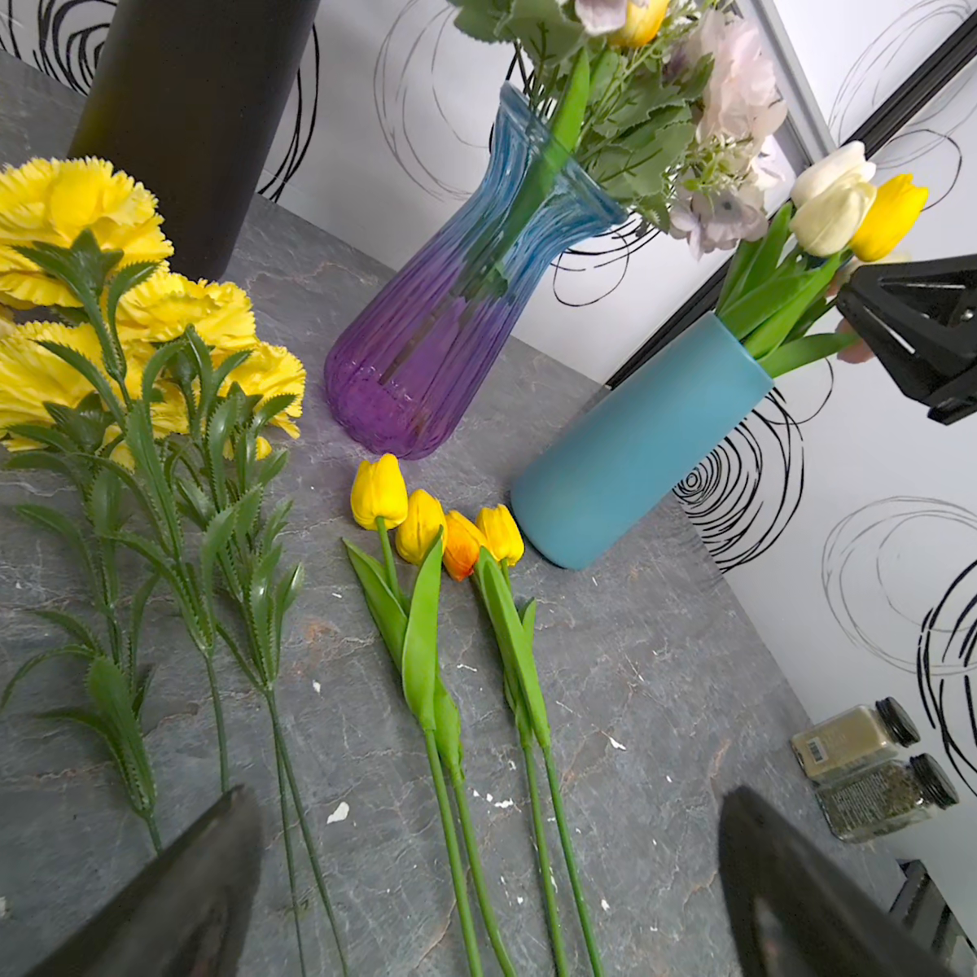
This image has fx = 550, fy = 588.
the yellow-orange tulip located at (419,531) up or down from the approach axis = down
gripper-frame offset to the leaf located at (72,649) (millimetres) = 157 left, then 52 down, then 95 forward
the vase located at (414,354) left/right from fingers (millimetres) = 53 left
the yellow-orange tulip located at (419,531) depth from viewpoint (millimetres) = 348
